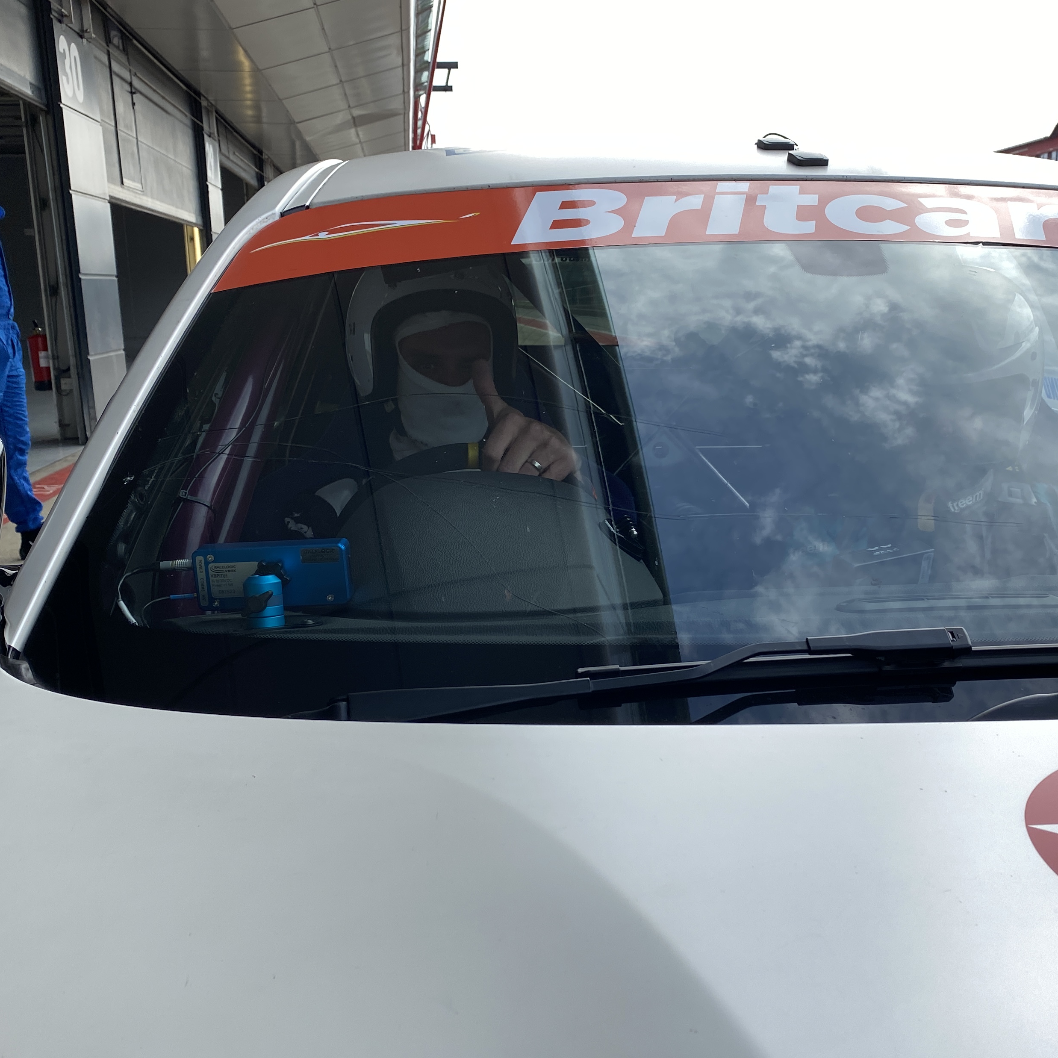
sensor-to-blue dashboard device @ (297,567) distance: 5.4 feet
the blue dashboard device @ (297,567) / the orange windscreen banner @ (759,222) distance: 2.4 feet
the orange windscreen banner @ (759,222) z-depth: 6.0 feet
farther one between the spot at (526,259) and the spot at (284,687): the spot at (526,259)
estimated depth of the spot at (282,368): 5.8 feet
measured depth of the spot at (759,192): 6.2 feet
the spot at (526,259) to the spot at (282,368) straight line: 1.1 feet
